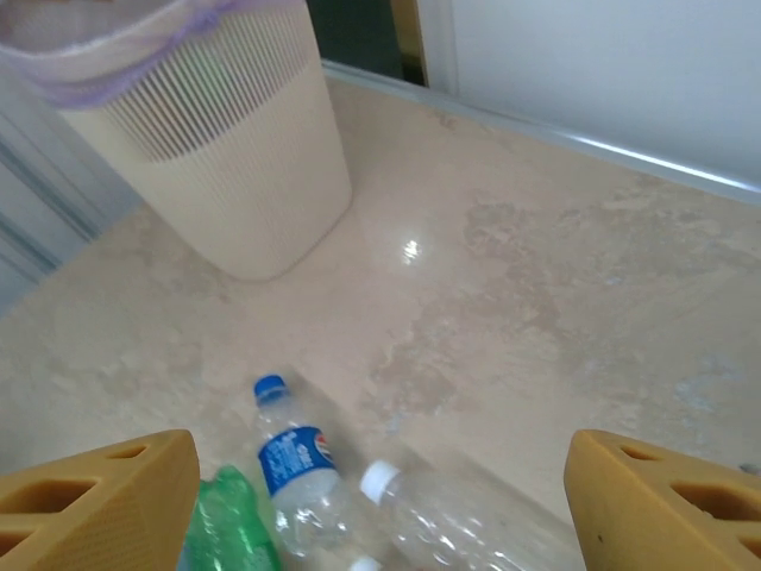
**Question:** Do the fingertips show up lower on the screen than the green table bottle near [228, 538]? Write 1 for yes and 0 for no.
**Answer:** 0

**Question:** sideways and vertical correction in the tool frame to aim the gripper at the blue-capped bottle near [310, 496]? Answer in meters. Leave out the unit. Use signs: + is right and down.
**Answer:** [-0.054, 0.233]

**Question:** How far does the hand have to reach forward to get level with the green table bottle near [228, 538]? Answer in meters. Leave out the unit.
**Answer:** 0.156

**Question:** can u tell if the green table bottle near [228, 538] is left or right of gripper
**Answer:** left

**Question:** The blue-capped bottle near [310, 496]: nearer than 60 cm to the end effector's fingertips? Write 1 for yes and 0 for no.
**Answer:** 1

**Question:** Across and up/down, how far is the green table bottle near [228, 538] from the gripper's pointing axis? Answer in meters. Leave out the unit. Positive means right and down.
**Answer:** [-0.115, 0.257]

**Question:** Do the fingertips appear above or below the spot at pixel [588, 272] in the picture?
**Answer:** below

